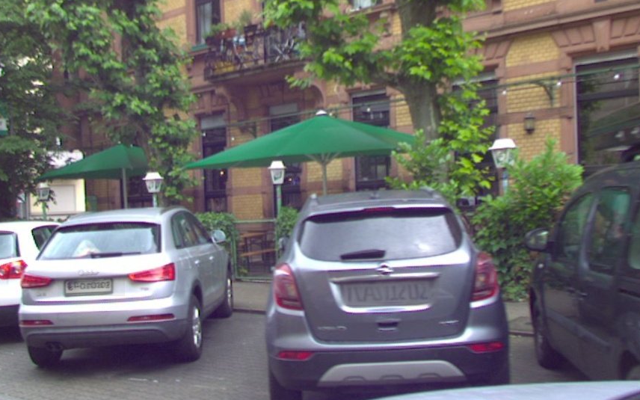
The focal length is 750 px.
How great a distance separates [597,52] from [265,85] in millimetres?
7354

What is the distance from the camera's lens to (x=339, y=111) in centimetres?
1547

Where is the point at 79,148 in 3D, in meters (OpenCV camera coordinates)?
(-7.50, -1.57, 22.70)

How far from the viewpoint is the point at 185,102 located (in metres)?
16.0

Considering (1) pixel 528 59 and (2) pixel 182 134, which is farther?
(2) pixel 182 134

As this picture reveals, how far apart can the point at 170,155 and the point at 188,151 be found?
1.01 m

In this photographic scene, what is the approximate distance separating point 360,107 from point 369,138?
12.3 feet

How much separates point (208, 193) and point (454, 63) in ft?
31.4

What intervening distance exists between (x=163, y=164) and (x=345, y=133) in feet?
14.4

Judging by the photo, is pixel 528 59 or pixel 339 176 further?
pixel 339 176

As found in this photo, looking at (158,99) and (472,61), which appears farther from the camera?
(158,99)

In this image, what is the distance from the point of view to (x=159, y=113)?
1593 centimetres

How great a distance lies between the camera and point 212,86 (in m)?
17.7

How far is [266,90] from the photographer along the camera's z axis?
17.9 m

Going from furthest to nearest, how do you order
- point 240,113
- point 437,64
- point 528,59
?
point 240,113 > point 528,59 > point 437,64

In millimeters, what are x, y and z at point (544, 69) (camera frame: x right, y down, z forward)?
(4022, -2274, 14056)

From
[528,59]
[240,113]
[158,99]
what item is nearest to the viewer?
[528,59]

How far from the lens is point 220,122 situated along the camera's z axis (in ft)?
62.6

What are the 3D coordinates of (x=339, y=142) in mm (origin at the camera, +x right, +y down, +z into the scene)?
(324, -997, 13426)

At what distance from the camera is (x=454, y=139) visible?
1212cm

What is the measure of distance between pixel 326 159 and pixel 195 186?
10.7 ft

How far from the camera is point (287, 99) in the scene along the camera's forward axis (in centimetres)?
1744

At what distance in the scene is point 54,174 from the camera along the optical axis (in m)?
18.8
